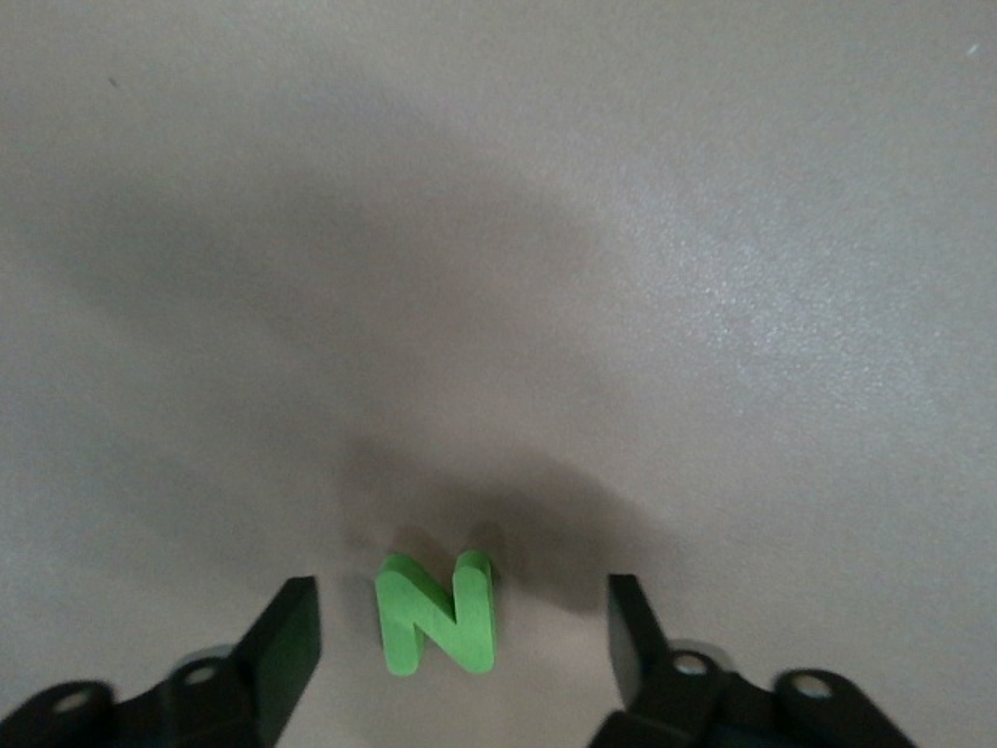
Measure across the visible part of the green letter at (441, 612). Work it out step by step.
Real size ~ 3.0 cm
Edges: (380, 615), (492, 611)
Size in the image = sqrt((492 - 380)**2 + (615 - 611)**2) = 112 px
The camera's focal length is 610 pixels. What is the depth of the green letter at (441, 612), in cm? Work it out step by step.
Distance = focal length * real size / size in the image = 610 * 3.0 / 112 = 16.3 cm
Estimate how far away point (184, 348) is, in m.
0.153
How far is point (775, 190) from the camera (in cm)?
13.8
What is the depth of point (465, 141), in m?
0.139
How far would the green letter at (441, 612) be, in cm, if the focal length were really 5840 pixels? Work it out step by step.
Distance = focal length * real size / size in the image = 5840 * 3.0 / 112 = 156.4 cm
